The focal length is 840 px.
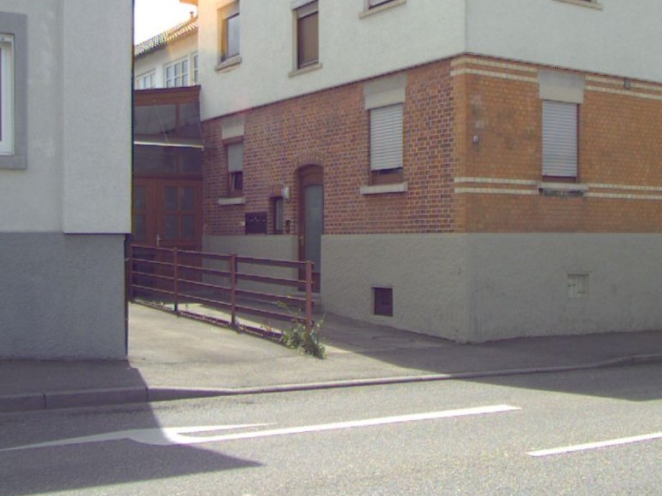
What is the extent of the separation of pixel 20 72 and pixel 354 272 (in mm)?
7678

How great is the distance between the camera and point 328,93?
15903 mm

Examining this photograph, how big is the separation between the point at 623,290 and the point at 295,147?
6.60 meters

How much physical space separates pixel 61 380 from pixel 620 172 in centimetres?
1111

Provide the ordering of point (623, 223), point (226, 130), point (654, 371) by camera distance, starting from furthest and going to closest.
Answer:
point (226, 130), point (623, 223), point (654, 371)

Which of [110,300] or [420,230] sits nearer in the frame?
[110,300]

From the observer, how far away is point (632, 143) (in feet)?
51.9

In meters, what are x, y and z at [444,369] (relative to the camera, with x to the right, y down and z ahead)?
(1.36, 1.42, 10.48)

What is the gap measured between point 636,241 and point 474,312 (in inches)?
164

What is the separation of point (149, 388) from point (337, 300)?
7.86 meters

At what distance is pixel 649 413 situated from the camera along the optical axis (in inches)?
316

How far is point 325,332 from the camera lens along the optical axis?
1327 cm

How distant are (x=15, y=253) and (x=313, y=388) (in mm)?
3587

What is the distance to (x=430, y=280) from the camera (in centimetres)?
1368

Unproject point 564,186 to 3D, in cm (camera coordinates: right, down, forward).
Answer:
(390, -101, 1468)

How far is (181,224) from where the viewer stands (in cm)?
2005

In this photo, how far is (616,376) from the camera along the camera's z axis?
1053 cm

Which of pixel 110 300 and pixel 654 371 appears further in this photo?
pixel 654 371

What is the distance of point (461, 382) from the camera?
9750 mm

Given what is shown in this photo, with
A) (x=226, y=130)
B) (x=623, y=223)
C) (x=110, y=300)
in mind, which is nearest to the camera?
(x=110, y=300)

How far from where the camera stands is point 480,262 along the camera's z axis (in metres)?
13.4

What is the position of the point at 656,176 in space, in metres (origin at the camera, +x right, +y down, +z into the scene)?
(5.99, -1.28, 16.24)

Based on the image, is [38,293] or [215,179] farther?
[215,179]
